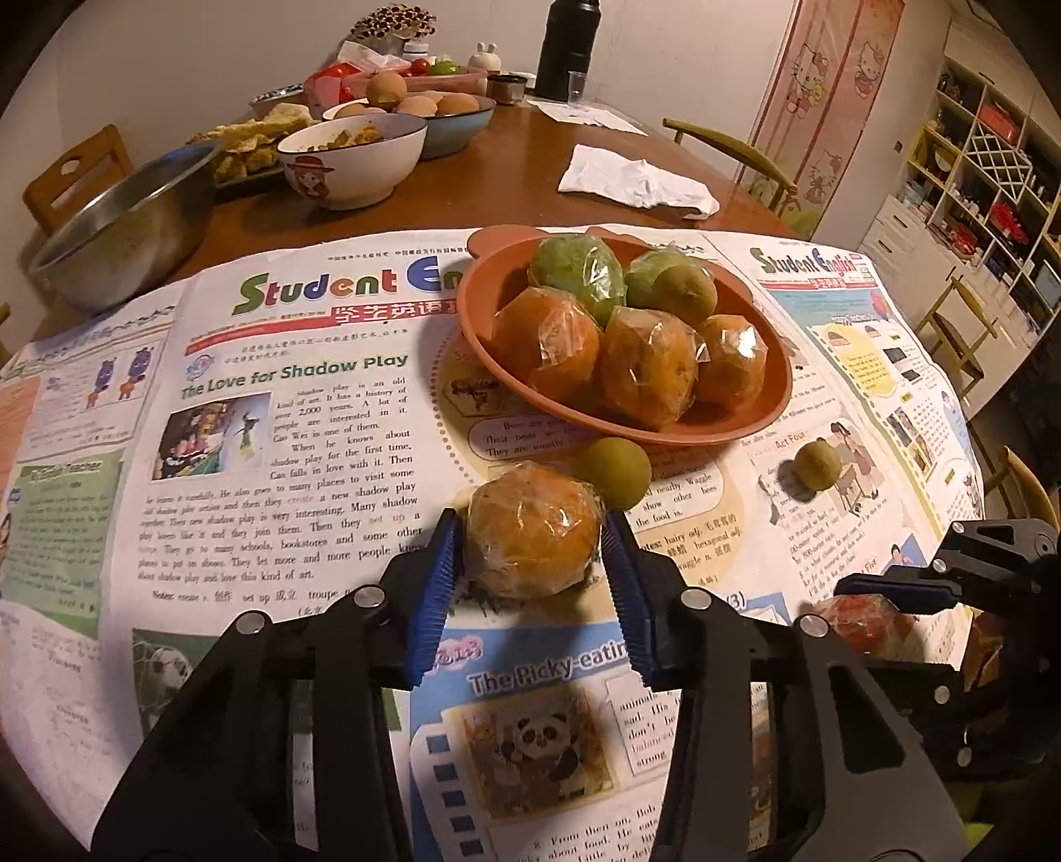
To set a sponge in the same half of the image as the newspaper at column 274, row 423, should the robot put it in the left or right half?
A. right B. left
B. left
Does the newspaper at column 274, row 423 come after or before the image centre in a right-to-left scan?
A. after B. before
A. after
